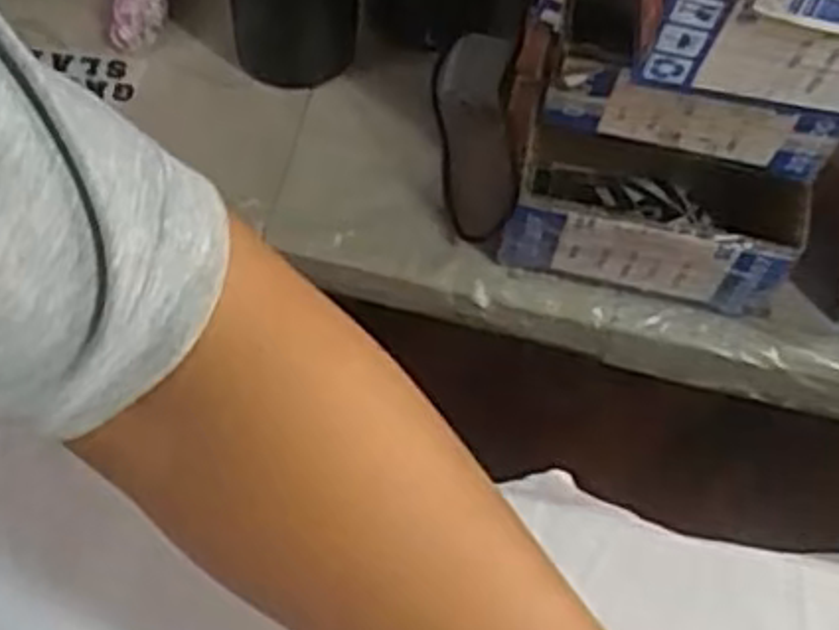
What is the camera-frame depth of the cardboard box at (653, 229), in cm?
66.4
